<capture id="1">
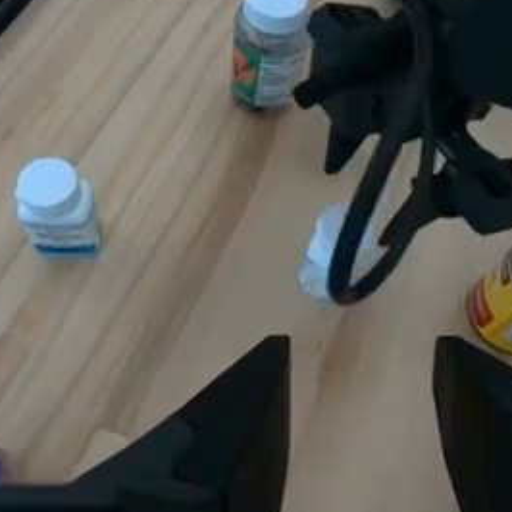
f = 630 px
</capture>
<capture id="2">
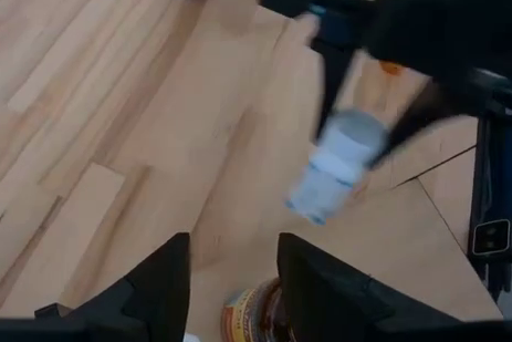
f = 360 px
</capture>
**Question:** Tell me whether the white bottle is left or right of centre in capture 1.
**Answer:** Left

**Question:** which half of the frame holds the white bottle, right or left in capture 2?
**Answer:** Right

